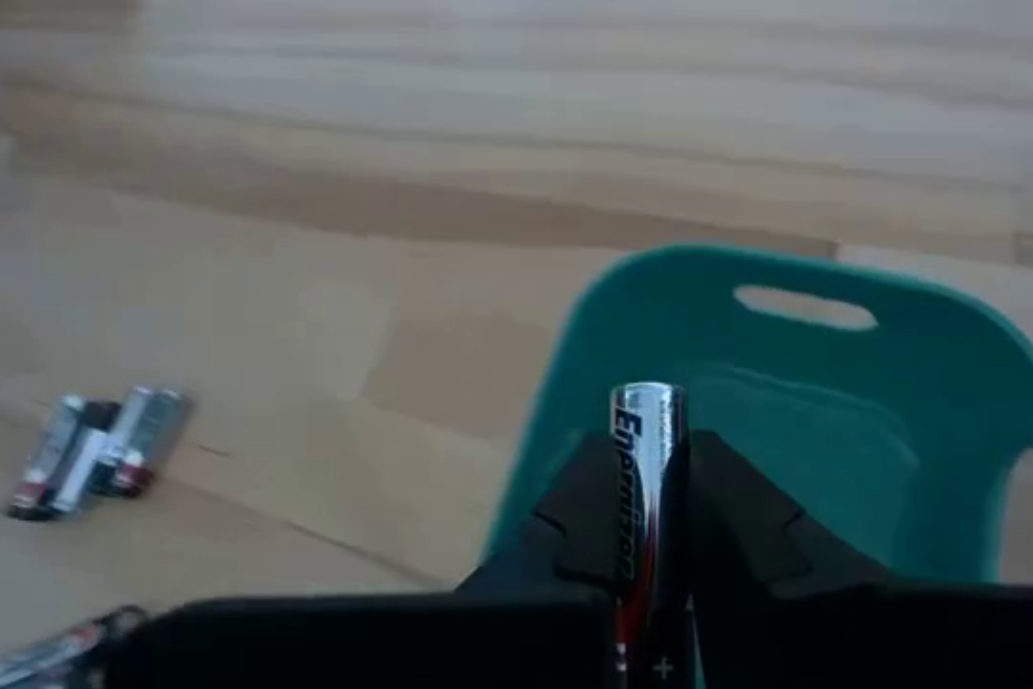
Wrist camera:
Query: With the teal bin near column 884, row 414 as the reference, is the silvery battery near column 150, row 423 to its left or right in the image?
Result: Left.
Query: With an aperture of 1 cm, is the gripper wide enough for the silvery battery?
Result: No.
